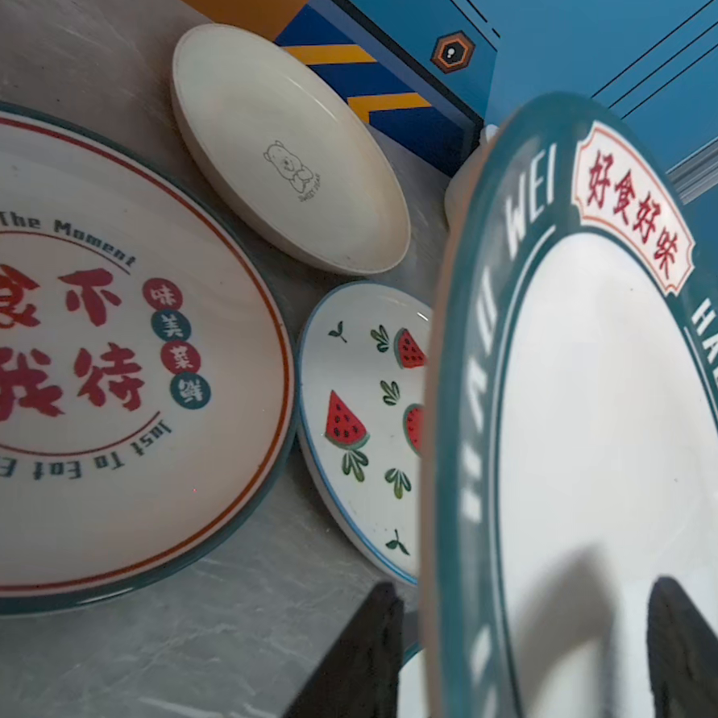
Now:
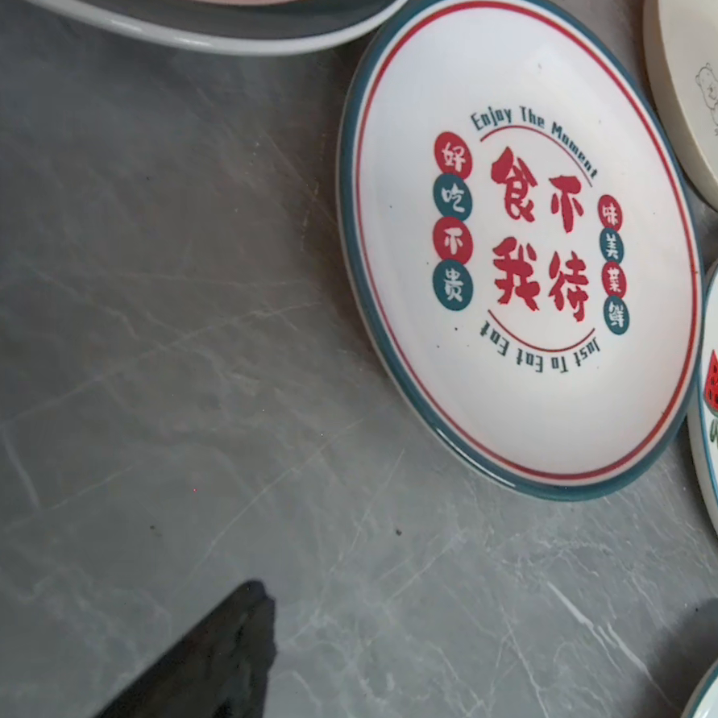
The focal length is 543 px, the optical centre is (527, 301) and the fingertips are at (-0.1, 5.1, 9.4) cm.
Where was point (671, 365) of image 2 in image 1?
[267, 417]
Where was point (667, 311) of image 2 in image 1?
[255, 369]
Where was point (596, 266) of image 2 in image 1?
[151, 349]
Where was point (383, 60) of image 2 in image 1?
out of view
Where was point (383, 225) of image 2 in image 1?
out of view
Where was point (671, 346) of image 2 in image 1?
[264, 399]
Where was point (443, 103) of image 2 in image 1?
out of view
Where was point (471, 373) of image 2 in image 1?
out of view
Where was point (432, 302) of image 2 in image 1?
out of view
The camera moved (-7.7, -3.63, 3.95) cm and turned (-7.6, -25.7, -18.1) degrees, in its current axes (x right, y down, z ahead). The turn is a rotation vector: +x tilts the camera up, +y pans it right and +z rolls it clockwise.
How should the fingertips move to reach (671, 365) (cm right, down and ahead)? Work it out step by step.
Match in image 1: (267, 417)
Lens distortion: small
Corrected for the turn = (267, 417) rotated by (7.6, 25.7, 18.1) degrees = (517, 295)
Shift in x = 517 − 671 = -154 px
Pixels from centre = 517 − 527 = -10 px
Depth = (focal length × move right − pixels from centre × move ahead) ÷ shift = (543 × (-7.7) − (-10) × 3.95) ÷ (-154) = (-4181.1 − (-39.5)) ÷ (-154) = -4141.6 ÷ (-154) = 26.9 cm
Right of the camera ≈ 7.2 cm
Down from the camera ≈ 3.0 cm
Offset = (right, down, depth) − fingertips = (7.2, 3.0, 26.9) − (-0.1, 5.1, 9.4) = (7.3, -2.1, 17.5) cm
Between the fingers? no
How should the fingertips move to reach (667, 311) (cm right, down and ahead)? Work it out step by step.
Match in image 1: (255, 369)
Lens distortion: small
Corrected for the turn = (255, 369) rotated by (7.6, 25.7, 18.1) degrees = (519, 251)
Shift in x = 519 − 667 = -148 px
Pixels from centre = 519 − 527 = -8 px
Depth = (focal length × move right − pixels from centre × move ahead) ÷ shift = (543 × (-7.7) − (-8) × 3.95) ÷ (-148) = (-4181.1 − (-31.6)) ÷ (-148) = -4149.5 ÷ (-148) = 28.0 cm
Right of the camera = (x − centre x) × depth ÷ focal length = (667 − 527) × 28.0 ÷ 543 = 7.2 cm
Down from the camera = (y − centre y) × depth ÷ focal length = (311 − 301) × 28.0 ÷ 543 = 0.5 cm
Offset = (right, down, depth) − fingertips = (7.2, 0.5, 28.0) − (-0.1, 5.1, 9.4) = (7.3, -4.6, 18.6) cm
Between the fingers? no
